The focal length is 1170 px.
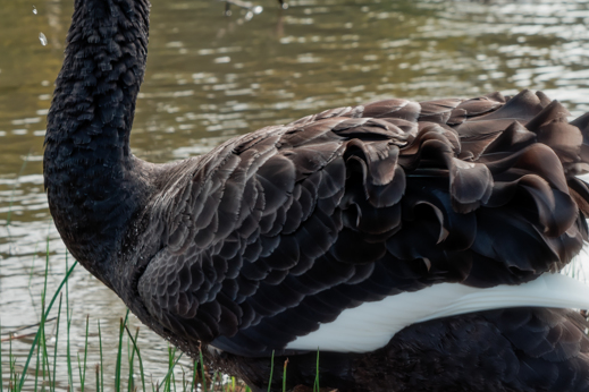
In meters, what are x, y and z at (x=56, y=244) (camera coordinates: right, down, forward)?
(-1.38, 0.28, 6.95)

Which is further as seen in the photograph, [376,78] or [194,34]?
[194,34]

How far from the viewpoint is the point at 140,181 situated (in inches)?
163

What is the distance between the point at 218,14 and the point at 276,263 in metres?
8.71

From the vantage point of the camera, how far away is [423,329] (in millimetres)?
3362

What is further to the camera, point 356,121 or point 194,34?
point 194,34

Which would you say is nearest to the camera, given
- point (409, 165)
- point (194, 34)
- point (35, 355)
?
point (409, 165)

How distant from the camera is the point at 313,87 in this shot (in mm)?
9461

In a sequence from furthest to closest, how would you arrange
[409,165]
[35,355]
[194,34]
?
[194,34] > [35,355] > [409,165]

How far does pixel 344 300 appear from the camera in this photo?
3.42m

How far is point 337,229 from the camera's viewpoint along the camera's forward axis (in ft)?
11.1

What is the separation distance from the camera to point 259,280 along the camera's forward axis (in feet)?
11.6

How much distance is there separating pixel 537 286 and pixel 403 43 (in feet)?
24.8

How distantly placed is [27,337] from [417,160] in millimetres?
2966

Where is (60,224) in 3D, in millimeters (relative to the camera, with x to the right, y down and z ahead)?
(-809, 99, 4154)

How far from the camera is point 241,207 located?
3.55 metres

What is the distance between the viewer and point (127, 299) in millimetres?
4035

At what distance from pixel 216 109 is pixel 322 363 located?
568 centimetres

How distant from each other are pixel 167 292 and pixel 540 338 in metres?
1.18

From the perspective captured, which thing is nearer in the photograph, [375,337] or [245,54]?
[375,337]

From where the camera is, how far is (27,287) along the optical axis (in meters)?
6.35

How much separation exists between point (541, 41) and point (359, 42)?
168cm

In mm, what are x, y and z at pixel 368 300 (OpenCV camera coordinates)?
(214, 304, 3397)
